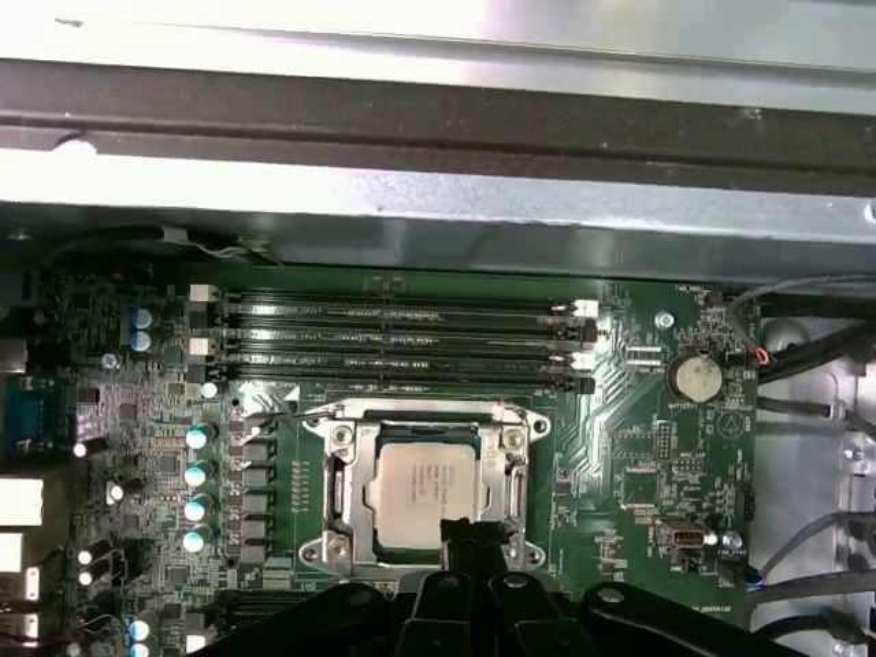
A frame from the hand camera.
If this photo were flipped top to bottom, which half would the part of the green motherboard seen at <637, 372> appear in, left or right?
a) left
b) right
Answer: b) right
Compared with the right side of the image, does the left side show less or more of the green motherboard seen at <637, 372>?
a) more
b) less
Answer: b) less
